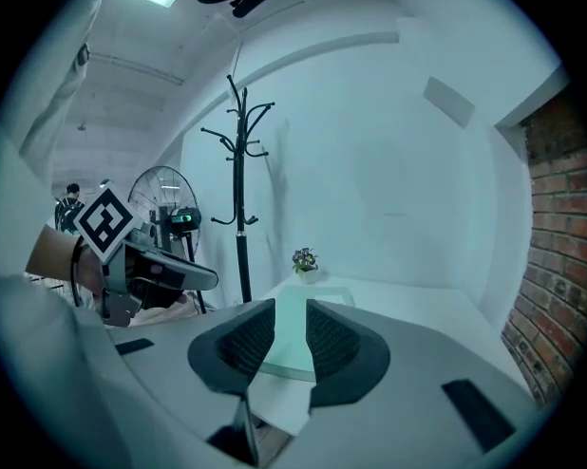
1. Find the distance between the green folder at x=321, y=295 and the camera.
444 mm
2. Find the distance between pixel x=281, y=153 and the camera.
734 mm
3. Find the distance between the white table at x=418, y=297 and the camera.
405 mm
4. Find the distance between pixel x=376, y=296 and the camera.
463 mm
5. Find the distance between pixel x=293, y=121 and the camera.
673 mm
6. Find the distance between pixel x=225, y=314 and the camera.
77 mm
